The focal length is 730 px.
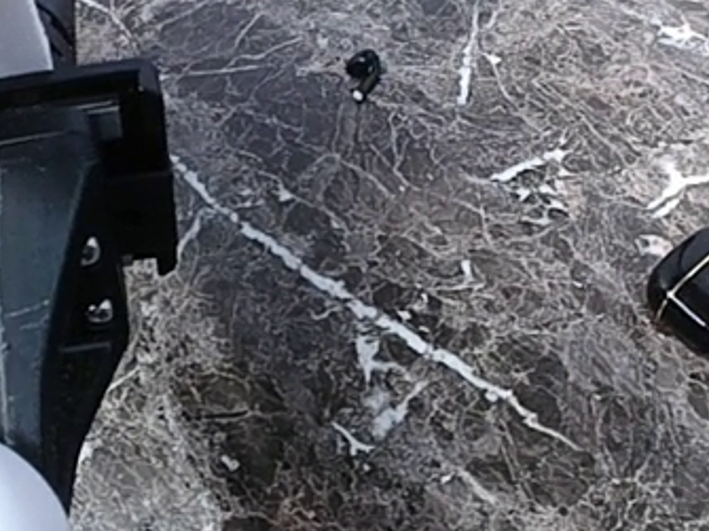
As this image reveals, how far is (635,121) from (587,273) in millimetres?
98

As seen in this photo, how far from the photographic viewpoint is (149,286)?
31.4 centimetres

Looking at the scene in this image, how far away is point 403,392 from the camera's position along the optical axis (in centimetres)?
26.5

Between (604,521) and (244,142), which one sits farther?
(244,142)

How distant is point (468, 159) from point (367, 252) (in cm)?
7.0

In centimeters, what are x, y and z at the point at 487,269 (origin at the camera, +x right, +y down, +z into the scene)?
(5.4, 0.1, 29.4)

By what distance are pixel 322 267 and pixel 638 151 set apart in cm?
15.8

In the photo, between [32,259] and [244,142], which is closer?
[32,259]

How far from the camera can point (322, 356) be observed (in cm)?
28.0

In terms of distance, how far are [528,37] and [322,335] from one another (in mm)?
214

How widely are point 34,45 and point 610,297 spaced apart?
0.738 feet

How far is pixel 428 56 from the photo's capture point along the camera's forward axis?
0.39 meters

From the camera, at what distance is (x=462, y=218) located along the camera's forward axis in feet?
1.02

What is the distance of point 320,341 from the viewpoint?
28.4cm

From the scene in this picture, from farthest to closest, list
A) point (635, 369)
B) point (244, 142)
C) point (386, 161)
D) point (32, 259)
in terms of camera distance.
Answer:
point (244, 142) > point (386, 161) > point (635, 369) > point (32, 259)

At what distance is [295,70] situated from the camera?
39.3cm

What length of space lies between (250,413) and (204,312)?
55 millimetres

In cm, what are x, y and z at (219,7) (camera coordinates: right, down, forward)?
(-8.6, -17.1, 45.2)

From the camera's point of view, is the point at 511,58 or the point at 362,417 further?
the point at 511,58

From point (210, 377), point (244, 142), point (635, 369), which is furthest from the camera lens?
point (244, 142)

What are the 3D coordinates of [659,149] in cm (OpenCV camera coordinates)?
(14.5, -5.6, 32.2)

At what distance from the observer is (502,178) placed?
0.32 meters

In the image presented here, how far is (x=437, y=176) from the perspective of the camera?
32.9 centimetres
